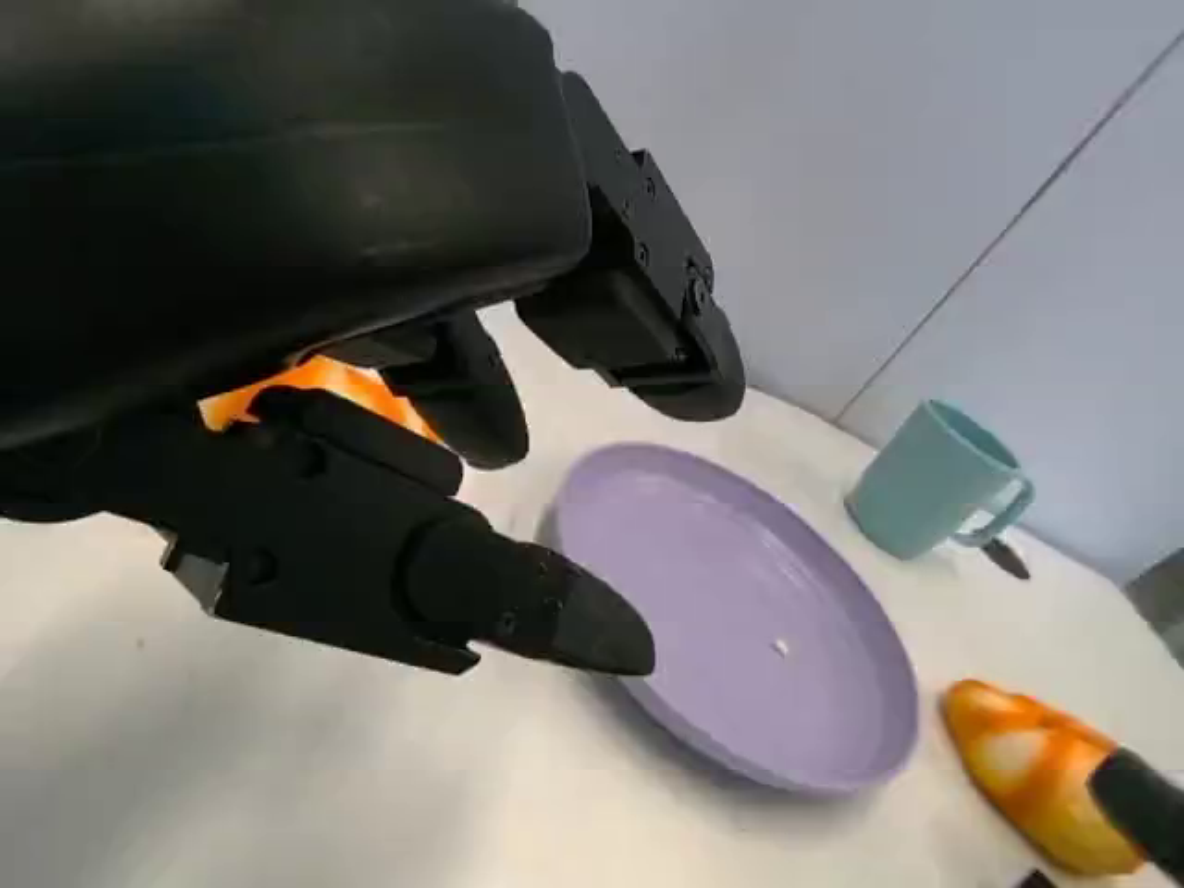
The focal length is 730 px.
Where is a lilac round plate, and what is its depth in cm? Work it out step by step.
Pixel: (783, 676)
Edges: (576, 466), (886, 776)
Apparent size = √((886 - 576)² + (776 - 466)²) = 438 px
Physical size ≈ 19.6 cm
Distance from the camera = focal length × physical size / apparent size = 730 × 19.6 / 438 = 32.7 cm
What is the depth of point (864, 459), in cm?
64.8
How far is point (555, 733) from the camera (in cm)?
27.1
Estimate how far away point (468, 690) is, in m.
0.268
